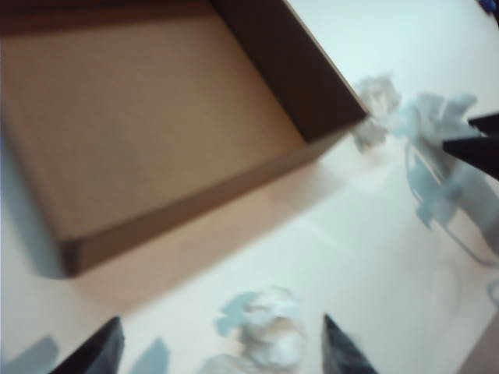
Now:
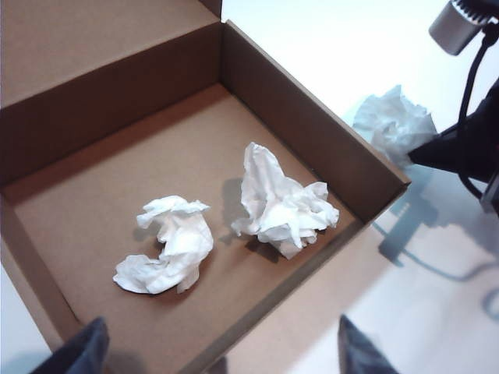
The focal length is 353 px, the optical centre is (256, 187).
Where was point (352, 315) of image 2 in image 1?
[293, 224]
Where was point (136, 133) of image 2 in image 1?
[115, 13]
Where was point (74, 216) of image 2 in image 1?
[37, 67]
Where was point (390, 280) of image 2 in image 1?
[328, 205]
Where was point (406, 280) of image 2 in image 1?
[341, 208]
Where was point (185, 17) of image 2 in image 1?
out of view
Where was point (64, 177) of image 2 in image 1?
[32, 28]
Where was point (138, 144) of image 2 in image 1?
[116, 24]
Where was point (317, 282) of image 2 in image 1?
[268, 191]
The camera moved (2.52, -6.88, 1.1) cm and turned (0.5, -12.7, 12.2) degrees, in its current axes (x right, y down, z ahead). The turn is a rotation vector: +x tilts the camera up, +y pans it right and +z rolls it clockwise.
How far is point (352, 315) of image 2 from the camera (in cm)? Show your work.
Same point in image 1: (293, 224)
Lens distortion: small
With the camera's turn undone = (293, 224) rotated by (-0.5, 12.7, -12.2) degrees = (383, 211)
Shift in y = 211 - 315 = -104 px
Pixels from centre = 211 - 187 = 24 px
Depth = (focal length × move down - pixels from centre × move ahead) / shift = (353 × (-6.88) - 24 × 1.1) / (-104) = (-2428.64 - 26.4) / (-104) = -2455.04 / (-104) = 23.6 cm
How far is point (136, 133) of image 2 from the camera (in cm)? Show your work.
Same point in image 1: (115, 13)
Lens distortion: small
With the camera's turn undone = (115, 13) rotated by (-0.5, 12.7, -12.2) degrees = (169, 52)
Shift in y = 52 - 133 = -81 px
Pixels from centre = 52 - 187 = -135 px
Depth = (focal length × move down - pixels from centre × move ahead) / shift = (353 × (-6.88) - (-135) × 1.1) / (-81) = (-2428.64 - (-148.5)) / (-81) = -2280.14 / (-81) = 28.1 cm
